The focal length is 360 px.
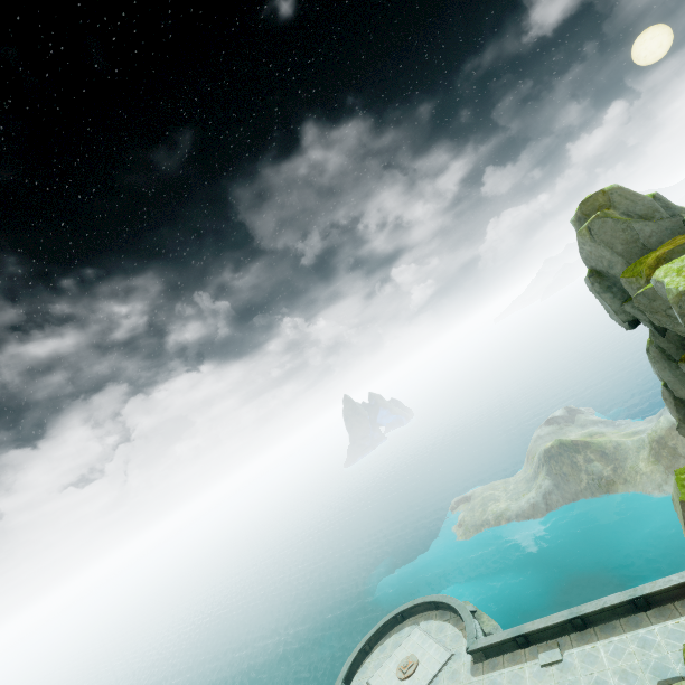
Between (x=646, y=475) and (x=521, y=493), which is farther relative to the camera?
(x=521, y=493)

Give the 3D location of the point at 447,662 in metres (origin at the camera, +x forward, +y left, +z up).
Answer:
(25.27, -7.46, -22.67)

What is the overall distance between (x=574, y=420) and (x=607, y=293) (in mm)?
63615

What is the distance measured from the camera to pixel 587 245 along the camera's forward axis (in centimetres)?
1613

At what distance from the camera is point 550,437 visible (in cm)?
6656

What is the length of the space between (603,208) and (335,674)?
2917 inches

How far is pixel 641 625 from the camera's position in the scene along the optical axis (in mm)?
19533

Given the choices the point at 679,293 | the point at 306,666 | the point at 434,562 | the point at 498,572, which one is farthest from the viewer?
the point at 306,666

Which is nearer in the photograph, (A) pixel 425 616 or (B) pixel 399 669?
(B) pixel 399 669

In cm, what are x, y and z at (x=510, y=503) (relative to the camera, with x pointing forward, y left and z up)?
(5942, -2825, -2689)

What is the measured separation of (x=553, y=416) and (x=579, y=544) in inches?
1109

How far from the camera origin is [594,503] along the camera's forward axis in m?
48.9

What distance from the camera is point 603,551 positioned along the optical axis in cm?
4393

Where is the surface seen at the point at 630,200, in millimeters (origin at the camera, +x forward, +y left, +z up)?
(15599, -12719, 6222)

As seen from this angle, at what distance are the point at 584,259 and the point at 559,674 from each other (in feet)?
74.6

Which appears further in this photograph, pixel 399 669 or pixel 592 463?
pixel 592 463

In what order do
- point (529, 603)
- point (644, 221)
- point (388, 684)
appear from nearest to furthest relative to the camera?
1. point (644, 221)
2. point (388, 684)
3. point (529, 603)

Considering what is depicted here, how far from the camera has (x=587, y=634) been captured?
68.7 feet

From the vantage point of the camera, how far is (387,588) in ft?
213

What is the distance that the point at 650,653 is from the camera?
1804cm

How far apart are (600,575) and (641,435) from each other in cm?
2159

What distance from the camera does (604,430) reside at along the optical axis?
61.4 meters

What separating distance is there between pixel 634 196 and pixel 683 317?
9.18 metres
